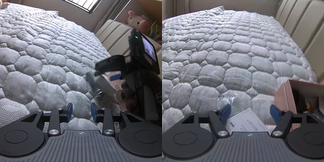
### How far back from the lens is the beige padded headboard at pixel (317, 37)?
0.275 meters

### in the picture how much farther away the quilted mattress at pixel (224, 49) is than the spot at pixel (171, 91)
0.119 meters

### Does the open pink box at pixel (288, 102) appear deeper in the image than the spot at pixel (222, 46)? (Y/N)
N

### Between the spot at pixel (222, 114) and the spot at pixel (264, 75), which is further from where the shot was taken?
the spot at pixel (264, 75)

